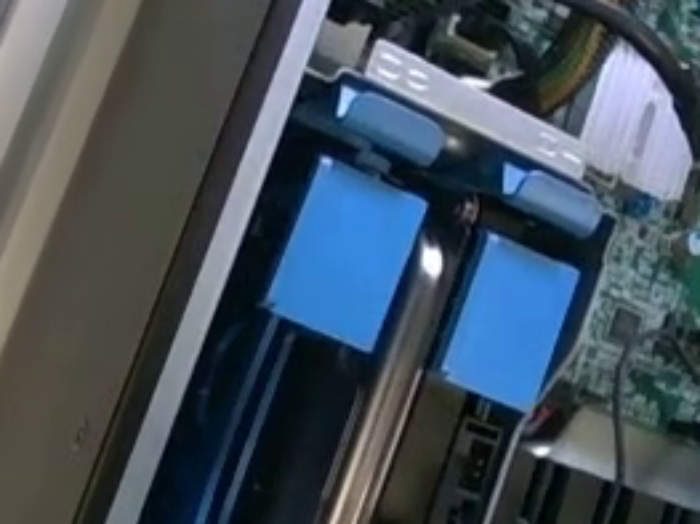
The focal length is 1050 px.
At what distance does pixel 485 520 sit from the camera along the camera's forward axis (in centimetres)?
18.6

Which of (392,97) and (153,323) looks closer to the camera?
(153,323)

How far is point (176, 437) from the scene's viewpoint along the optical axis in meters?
0.191

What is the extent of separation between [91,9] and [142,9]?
0.051ft

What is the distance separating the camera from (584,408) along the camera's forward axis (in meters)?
0.347

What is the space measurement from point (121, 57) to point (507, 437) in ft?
0.576

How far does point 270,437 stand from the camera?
0.618 ft

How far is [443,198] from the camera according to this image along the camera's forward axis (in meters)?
0.183

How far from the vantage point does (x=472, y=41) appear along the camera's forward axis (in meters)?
0.312

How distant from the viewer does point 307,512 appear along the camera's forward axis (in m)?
0.178

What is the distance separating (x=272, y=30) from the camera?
0.151m

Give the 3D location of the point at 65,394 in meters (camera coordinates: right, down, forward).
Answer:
(-0.048, 0.023, 0.178)

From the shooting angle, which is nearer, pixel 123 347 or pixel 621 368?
pixel 123 347

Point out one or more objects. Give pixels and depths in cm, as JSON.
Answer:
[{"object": "disk", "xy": [379, 434], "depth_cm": 17.5}]

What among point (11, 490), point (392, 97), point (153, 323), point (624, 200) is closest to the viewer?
point (153, 323)

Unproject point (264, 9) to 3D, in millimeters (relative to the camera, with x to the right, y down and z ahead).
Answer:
(-12, -36, 147)

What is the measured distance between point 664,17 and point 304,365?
0.223m

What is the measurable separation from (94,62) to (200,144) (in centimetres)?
16.6
